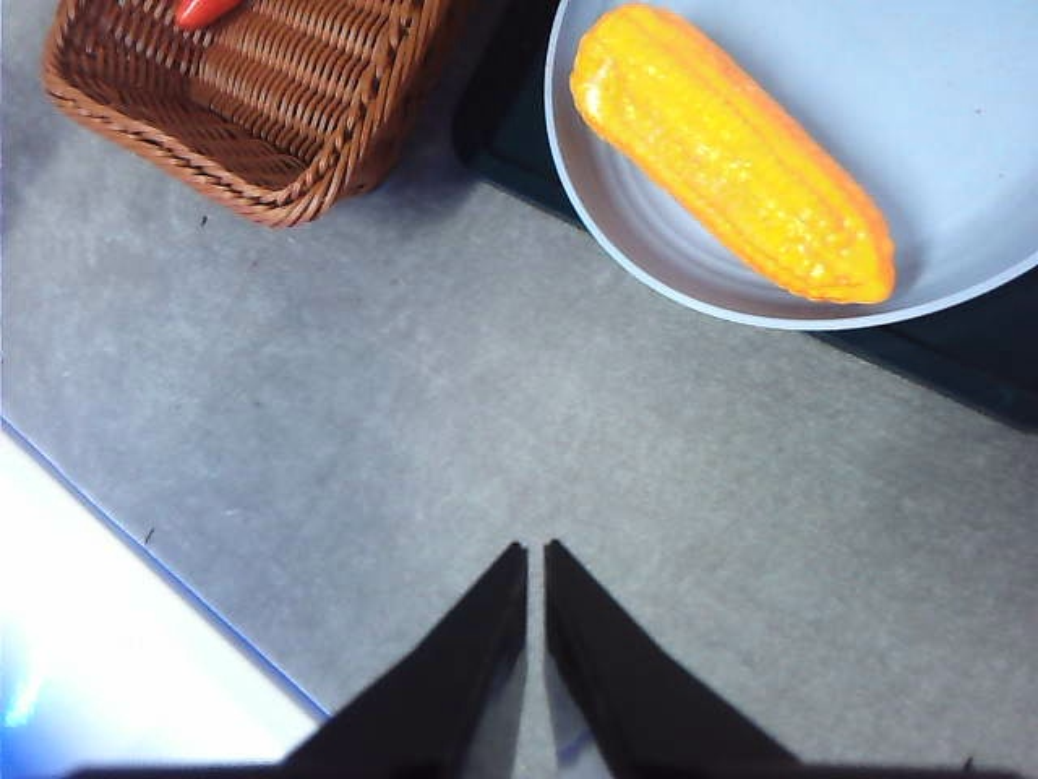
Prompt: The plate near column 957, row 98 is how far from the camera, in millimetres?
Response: In this image, the depth of the plate near column 957, row 98 is roughly 249 millimetres.

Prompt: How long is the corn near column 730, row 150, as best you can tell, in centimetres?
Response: The length of the corn near column 730, row 150 is about 13.4 centimetres.

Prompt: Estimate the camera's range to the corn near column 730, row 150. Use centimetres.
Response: Seen from the camera, the corn near column 730, row 150 lies at a depth of 23.0 centimetres.

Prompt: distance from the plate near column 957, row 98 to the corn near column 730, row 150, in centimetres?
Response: Measured point to point, the plate near column 957, row 98 and the corn near column 730, row 150 are 8.7 centimetres apart.

